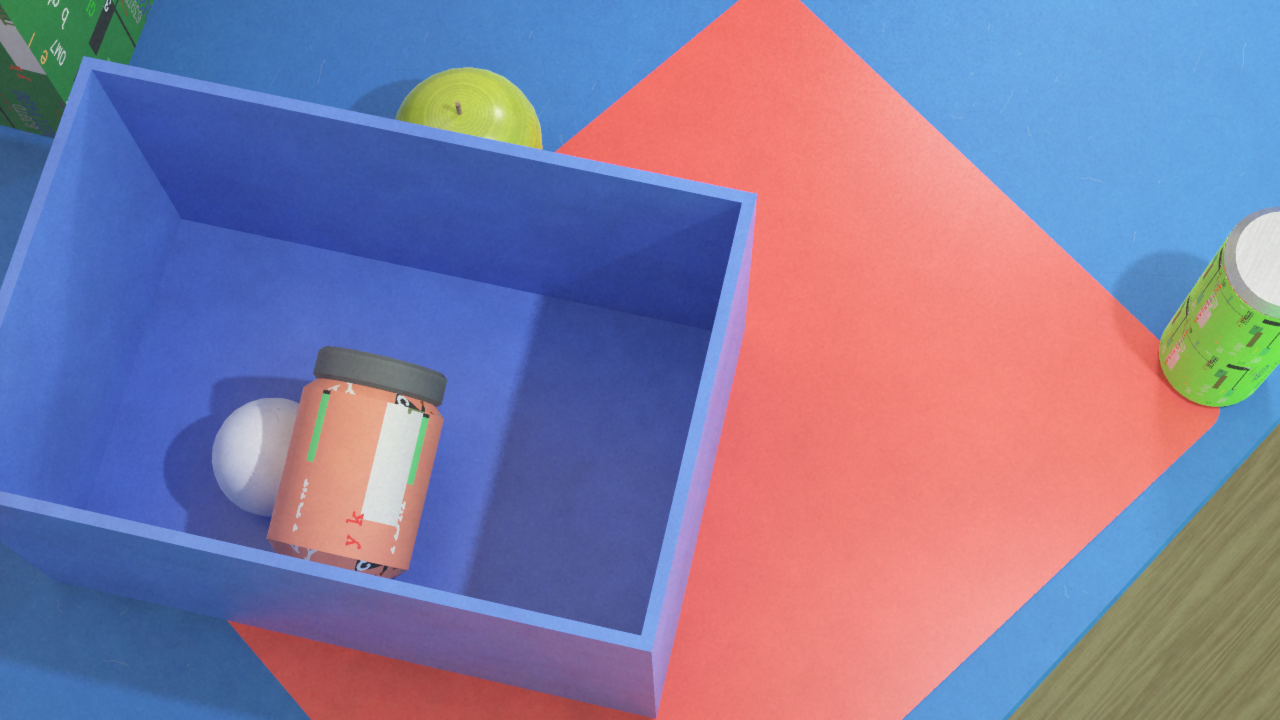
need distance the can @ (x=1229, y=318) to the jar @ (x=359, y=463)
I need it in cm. 39.2 cm
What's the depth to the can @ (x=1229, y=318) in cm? 89.2 cm
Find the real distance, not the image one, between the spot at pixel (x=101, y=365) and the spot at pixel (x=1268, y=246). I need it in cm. 54.1 cm
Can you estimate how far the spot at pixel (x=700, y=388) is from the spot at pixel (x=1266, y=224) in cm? 26.6 cm
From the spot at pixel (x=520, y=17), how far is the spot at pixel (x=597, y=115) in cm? 7.1 cm
